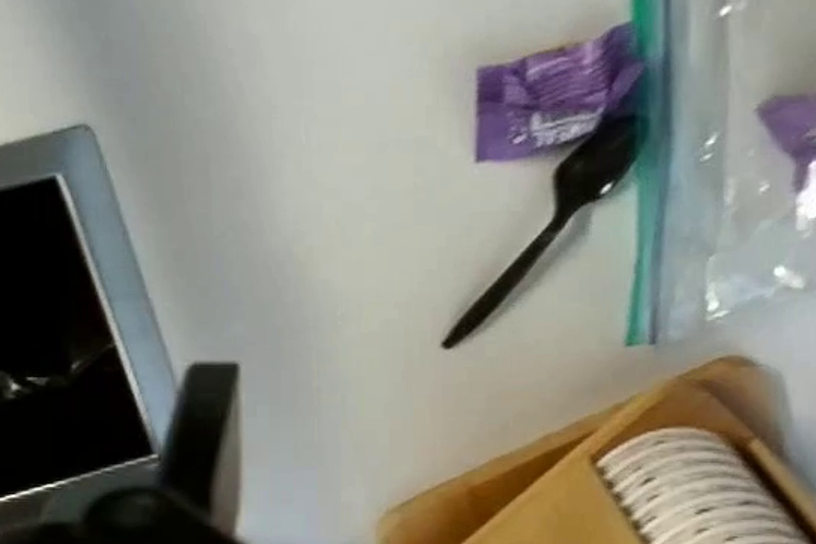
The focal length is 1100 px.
### Quick check: the purple packet located at (547, 92) wider than 0.02 metres?
a) No b) Yes
b)

### distance camera the black spoon located at (594, 167)
a) 0.469 metres b) 1.017 metres c) 2.202 metres
a)

### Estimate the real-world distance between the black spoon located at (594, 167) and the purple packet located at (547, 92).
a) 0.172 metres b) 0.088 metres c) 0.045 metres d) 0.338 metres
c)

